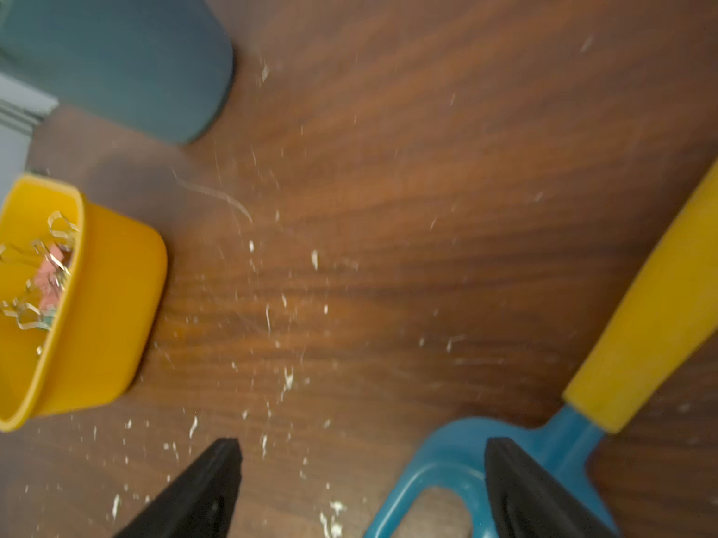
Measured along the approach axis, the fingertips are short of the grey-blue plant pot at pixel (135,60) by 183 mm.
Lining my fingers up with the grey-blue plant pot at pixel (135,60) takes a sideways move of 145 mm left.
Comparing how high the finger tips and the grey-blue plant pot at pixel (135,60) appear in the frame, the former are lower.
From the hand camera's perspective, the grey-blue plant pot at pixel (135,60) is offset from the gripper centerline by 118 mm up.
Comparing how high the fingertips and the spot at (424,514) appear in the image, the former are higher.
